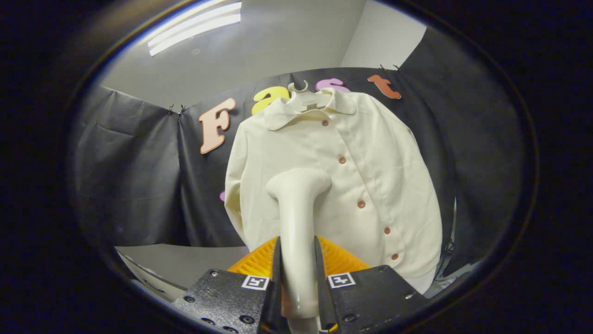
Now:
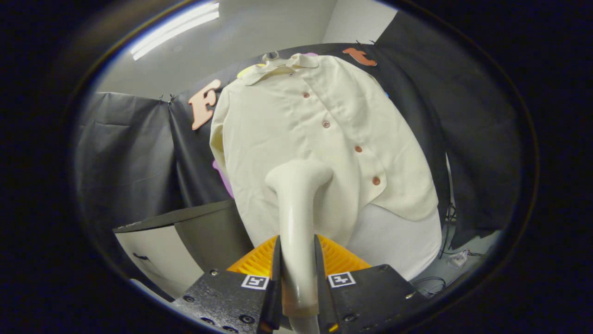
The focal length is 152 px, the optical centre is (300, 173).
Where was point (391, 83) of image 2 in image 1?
[414, 120]
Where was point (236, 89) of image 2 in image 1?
[255, 131]
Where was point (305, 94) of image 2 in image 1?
[341, 159]
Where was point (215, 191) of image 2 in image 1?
[220, 223]
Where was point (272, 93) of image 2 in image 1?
[301, 148]
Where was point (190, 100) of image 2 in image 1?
[201, 117]
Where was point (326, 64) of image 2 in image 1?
[363, 109]
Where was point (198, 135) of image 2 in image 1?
[207, 160]
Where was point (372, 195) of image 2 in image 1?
hidden
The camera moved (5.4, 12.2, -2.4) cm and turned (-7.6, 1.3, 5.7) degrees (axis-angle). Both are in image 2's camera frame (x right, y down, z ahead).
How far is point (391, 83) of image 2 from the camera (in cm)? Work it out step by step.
Same point in image 1: (414, 120)
Lens distortion: too large to triangulate
Depth by eye ≈ 62.7 cm
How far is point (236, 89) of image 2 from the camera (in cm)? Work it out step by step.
Same point in image 1: (255, 131)
Lens distortion: too large to triangulate
Depth by eye ≈ 32.7 cm
